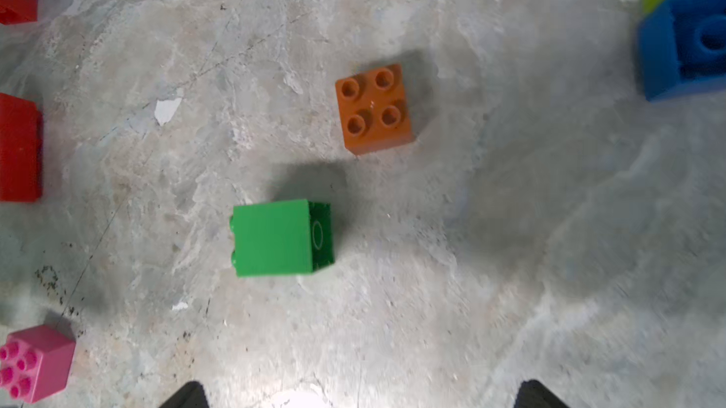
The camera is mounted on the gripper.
Question: Measured from the gripper's fingertips, which is farther: the green brick seen at <281, 231> or the orange brick seen at <372, 101>?
Answer: orange brick

Question: From the gripper's fingertips, is the blue lego brick seen at <708, 36> at most 0.27 m away in a straight line? Reply YES or NO.
Answer: YES

Question: Which side should the gripper move toward to decrease its distance from the pink brick seen at <37, 351>?
Answer: left

Question: To head to the pink brick seen at <37, 351>, should the orange brick seen at <372, 101> move down or up in the image?
Answer: down

